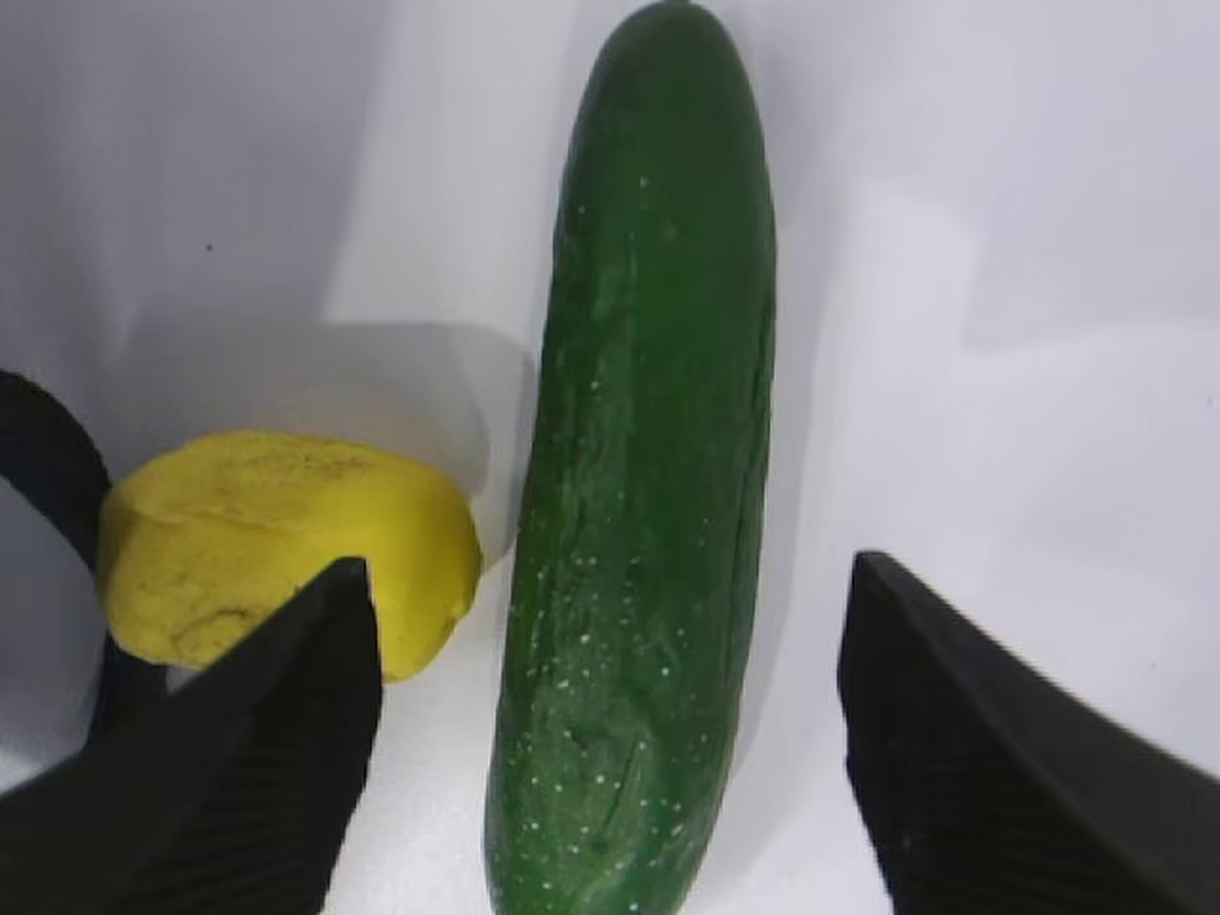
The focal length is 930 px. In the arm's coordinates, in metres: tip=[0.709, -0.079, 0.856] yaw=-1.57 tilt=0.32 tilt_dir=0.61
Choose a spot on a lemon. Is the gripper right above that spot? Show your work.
Lemon: at (286, 546)
Spot straight below the gripper: (634, 554)
Gap right in the picture ≈ -0.057 m
Gap up in the picture ≈ 0.000 m
Picture right, in the arm's axes = (cos(yaw), sin(yaw)) = (cos(-1.57), sin(-1.57)) = (0.001, -1.000)
Picture up, in the arm's axes = (-sin(yaw), cos(yaw)) = (1.000, 0.001)
Move = gap right * picture right + gap up * picture up = -0.057 * (0.001, -1.000) + 0.000 * (1.000, 0.001) = (0.000, 0.057) m
Target = tip + move = (0.709, -0.079) + (0.000, 0.057) = (0.709, -0.022) m
Length of the move = sqrt(0.000^2 + 0.057^2) = 0.057 m
Lined up (within 0.02 m)? 0.057 >= 0.02, so no
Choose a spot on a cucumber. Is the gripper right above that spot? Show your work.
Cucumber: at (650, 475)
Spot straight below the gripper: (634, 554)
Gap right in the picture ≈ 0.002 m
Gap up in the picture ≈ 0.013 m
Picture right, in the arm's axes = (cos(yaw), sin(yaw)) = (cos(-1.57), sin(-1.57)) = (0.001, -1.000)
Picture up, in the arm's axes = (-sin(yaw), cos(yaw)) = (1.000, 0.001)
Move = gap right * picture right + gap up * picture up = 0.002 * (0.001, -1.000) + 0.013 * (1.000, 0.001) = (0.013, -0.002) m
Target = tip + move = (0.709, -0.079) + (0.013, -0.002) = (0.722, -0.081) m
Length of the move = sqrt(0.013^2 + (-0.002)^2) = 0.013 m
Lined up (within 0.02 m)? 0.013 < 0.02, so yes
